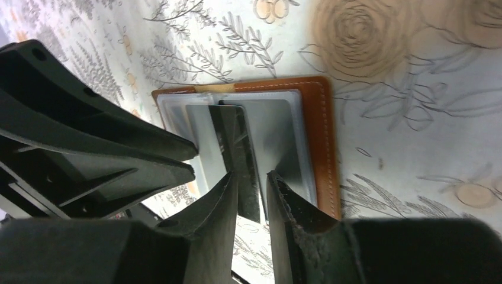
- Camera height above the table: 10.9 cm
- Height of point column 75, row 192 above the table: 9.0 cm
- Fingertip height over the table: 2.0 cm
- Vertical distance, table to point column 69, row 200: 9.4 cm
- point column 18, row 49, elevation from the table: 7.9 cm
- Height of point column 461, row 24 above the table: 0.0 cm
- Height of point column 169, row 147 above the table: 2.8 cm
